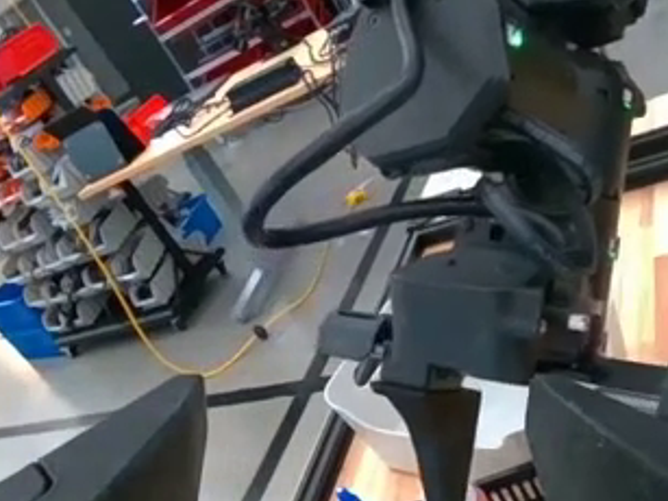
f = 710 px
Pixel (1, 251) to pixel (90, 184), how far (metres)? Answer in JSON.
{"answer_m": 0.8}
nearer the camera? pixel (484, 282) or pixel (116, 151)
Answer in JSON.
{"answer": "pixel (484, 282)"}
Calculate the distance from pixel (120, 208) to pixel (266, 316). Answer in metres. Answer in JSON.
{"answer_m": 0.8}
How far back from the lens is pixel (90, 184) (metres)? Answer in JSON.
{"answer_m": 2.8}
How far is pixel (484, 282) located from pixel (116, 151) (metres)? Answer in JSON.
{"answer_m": 2.6}
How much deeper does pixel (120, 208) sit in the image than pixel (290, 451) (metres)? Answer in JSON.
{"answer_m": 1.1}
